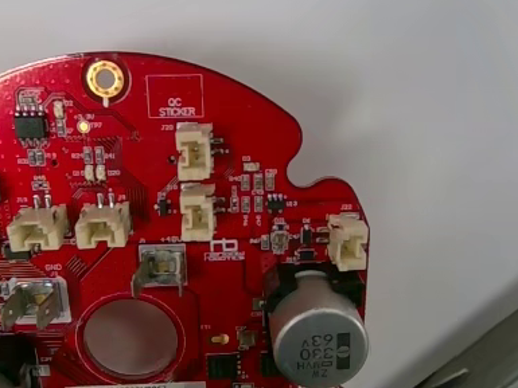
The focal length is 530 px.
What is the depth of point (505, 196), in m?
0.131
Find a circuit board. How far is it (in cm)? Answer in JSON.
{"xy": [137, 236], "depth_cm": 10.1}
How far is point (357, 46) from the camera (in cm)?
11.6
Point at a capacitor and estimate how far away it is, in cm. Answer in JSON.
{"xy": [315, 334], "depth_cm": 9.4}
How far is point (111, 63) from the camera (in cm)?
9.0
